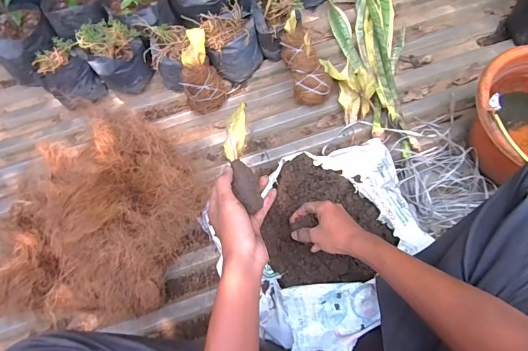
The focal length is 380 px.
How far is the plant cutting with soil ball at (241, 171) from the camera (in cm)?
53.0
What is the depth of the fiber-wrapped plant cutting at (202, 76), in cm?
88.9
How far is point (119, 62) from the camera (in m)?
0.871
